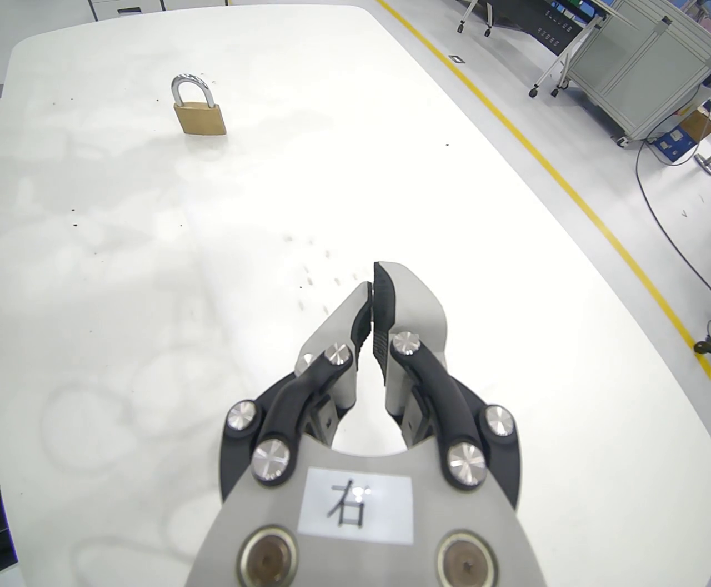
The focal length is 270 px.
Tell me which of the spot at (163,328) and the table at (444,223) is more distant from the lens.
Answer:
Probably the table at (444,223).
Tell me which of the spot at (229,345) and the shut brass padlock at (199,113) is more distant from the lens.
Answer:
Probably the shut brass padlock at (199,113).
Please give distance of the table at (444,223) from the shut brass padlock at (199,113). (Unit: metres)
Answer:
They're about 0.292 metres apart.
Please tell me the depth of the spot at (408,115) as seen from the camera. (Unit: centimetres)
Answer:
It's 37.5 centimetres away.
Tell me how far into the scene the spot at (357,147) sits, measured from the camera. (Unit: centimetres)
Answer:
Close to 32.4 centimetres.
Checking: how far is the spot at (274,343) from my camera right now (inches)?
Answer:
I'd say 8.3 inches.
